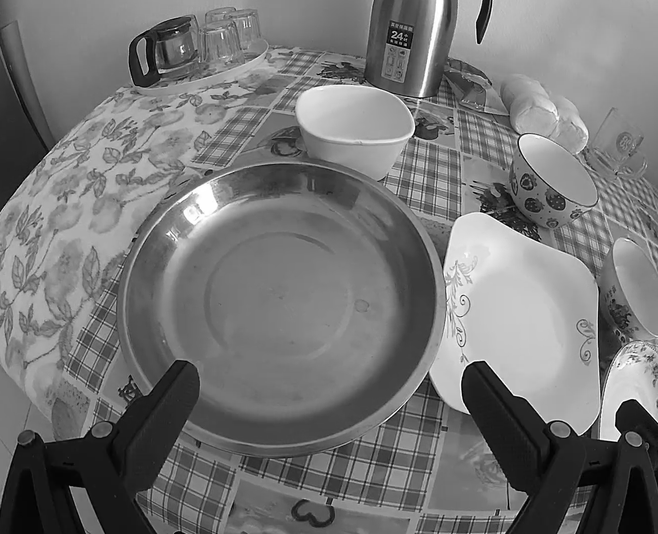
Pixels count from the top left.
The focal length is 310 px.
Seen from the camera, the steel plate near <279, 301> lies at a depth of 9.0 inches.
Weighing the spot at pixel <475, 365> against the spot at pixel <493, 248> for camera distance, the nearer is the spot at pixel <475, 365>.
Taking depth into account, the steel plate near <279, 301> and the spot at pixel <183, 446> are 5.0 inches apart.
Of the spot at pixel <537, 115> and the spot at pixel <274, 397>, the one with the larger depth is the spot at pixel <537, 115>.
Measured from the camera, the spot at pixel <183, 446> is 6.5 inches away.
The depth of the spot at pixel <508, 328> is 8.6 inches.
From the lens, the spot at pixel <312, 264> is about 9.7 inches away.
